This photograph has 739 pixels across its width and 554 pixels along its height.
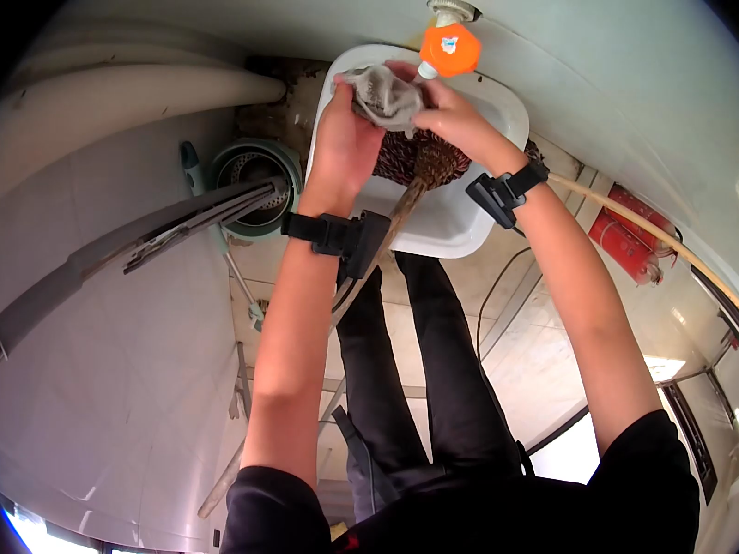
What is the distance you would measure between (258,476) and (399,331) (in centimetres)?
101.4

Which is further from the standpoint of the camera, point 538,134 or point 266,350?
point 538,134

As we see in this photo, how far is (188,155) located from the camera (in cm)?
45.4

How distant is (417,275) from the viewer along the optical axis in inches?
29.20

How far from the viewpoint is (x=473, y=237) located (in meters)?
0.509

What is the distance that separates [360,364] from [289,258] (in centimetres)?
37.0

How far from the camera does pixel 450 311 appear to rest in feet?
1.763

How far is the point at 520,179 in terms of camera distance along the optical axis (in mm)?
236

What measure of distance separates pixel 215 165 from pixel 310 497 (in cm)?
65.7

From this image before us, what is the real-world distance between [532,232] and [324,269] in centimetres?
20.9

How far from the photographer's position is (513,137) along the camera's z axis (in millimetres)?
401

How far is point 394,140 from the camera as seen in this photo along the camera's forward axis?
49.6 cm

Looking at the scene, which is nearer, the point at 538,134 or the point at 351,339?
the point at 351,339

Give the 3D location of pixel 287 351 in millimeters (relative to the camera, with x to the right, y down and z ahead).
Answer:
(-73, 65, 240)

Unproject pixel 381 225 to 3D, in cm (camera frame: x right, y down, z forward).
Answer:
(1.2, -5.4, 29.4)

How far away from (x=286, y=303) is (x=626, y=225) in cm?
107.2

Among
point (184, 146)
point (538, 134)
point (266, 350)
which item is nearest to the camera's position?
point (266, 350)

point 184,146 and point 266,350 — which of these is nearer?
point 266,350

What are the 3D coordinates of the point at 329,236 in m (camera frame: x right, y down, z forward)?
(-0.035, -0.035, 0.246)

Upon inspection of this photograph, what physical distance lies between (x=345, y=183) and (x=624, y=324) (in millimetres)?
296

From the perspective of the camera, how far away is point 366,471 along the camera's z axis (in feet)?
1.325

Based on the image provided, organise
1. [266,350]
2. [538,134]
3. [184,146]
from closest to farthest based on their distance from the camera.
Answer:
[266,350]
[184,146]
[538,134]

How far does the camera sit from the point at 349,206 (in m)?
0.265
